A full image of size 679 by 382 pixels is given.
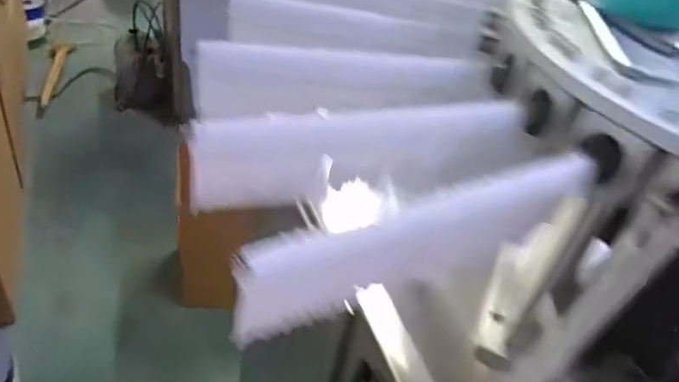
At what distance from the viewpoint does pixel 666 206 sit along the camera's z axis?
1.054 ft

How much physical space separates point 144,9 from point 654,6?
2.205 m

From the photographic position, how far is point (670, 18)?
0.437 m

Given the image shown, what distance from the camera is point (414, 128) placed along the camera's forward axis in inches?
14.14

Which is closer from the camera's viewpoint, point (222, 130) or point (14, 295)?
point (222, 130)

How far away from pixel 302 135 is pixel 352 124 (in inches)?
1.31

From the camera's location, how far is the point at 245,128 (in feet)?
1.049

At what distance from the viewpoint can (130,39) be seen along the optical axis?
246.9cm

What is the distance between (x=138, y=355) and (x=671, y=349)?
126.8 cm

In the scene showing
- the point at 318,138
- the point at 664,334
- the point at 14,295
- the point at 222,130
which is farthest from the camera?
the point at 14,295

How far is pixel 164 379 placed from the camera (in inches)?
55.72

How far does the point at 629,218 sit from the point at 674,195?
24 mm

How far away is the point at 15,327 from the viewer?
1493 millimetres

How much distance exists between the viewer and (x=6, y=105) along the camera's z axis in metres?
1.770

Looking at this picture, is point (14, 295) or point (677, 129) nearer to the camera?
point (677, 129)

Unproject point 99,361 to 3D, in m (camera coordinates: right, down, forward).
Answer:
(-0.676, 0.477, 1.402)

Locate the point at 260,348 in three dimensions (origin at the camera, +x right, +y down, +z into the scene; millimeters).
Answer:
(-225, 427, 1432)

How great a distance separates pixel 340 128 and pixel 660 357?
0.413 metres

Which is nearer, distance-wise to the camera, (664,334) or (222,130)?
(222,130)

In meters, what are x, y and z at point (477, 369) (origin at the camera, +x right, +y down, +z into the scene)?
(0.139, 0.191, 0.603)

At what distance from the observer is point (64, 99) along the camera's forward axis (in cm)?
250.7

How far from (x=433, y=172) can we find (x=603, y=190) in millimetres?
93

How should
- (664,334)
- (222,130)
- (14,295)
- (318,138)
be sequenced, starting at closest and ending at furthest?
(222,130), (318,138), (664,334), (14,295)
